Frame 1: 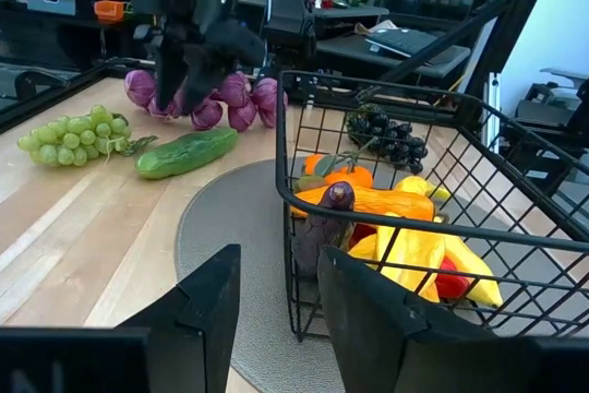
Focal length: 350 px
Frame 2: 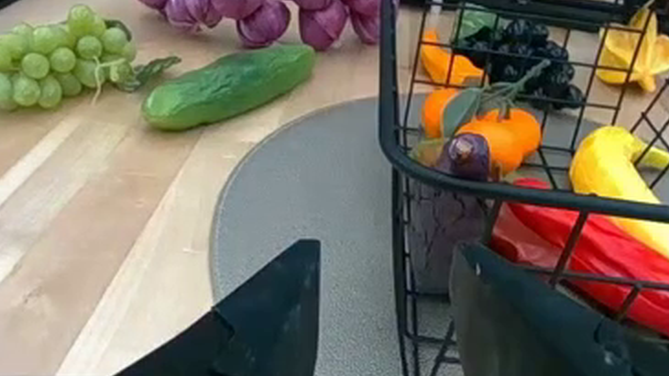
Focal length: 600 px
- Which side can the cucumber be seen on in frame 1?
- left
